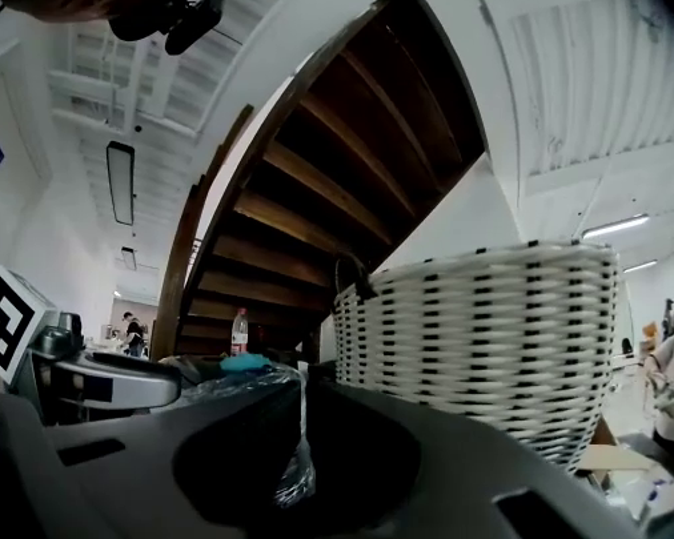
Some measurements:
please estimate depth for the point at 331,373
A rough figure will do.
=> roughly 1.2 metres
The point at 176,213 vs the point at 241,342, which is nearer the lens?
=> the point at 241,342
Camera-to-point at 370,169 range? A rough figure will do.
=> roughly 1.2 metres
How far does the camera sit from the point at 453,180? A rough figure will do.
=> roughly 1.5 metres
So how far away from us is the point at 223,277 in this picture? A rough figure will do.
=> roughly 1.2 metres
